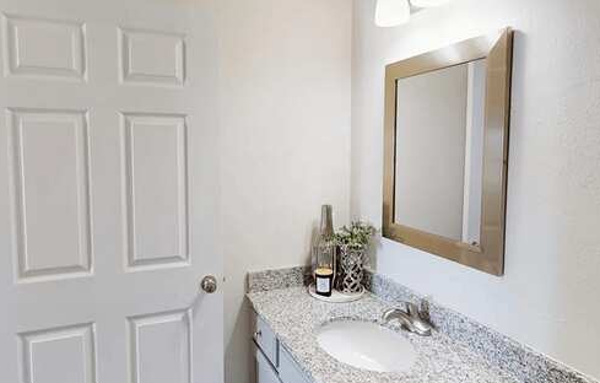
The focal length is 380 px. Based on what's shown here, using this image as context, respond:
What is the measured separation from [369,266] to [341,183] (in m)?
0.39

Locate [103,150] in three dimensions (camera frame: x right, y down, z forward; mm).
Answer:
(-650, -136, 1179)

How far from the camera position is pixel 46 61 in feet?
3.54

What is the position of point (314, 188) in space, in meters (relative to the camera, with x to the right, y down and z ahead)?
(0.06, -0.02, 1.73)

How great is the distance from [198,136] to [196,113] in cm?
8

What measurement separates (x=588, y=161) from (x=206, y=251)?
1.14 meters

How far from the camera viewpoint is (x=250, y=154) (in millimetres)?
1587

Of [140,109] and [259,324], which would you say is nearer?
[140,109]

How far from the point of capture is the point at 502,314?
1164mm

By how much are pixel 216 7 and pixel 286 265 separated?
3.71ft

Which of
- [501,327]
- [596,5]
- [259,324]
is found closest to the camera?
[596,5]

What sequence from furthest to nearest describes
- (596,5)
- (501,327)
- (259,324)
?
1. (259,324)
2. (501,327)
3. (596,5)

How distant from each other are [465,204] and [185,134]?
0.96 meters

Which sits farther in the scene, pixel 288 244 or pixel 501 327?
pixel 288 244

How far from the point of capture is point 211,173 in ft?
4.50

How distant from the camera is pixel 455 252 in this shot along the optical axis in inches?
50.3

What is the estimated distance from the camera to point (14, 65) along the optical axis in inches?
41.1

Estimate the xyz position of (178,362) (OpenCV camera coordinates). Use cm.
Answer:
(-46, 63, 139)

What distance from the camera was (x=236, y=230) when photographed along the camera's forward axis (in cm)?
160

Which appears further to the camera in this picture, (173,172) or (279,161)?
(279,161)

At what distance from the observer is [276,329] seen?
1339 millimetres

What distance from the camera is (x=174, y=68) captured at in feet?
4.19

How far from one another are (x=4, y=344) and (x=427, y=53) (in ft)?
5.51
